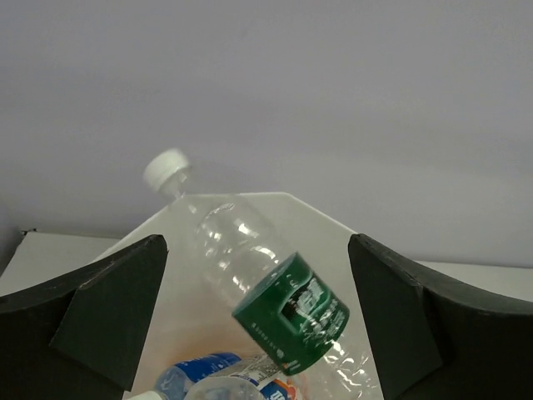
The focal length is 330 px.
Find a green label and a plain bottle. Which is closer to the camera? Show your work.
Green label: pixel (291, 312), depth ≈ 20.6 cm
Plain bottle: pixel (236, 246), depth ≈ 29.1 cm
Compare the depths: 20.6 < 29.1
Closer to the camera: green label
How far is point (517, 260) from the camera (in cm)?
65.4
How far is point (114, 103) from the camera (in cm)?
39.0
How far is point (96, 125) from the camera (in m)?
0.41
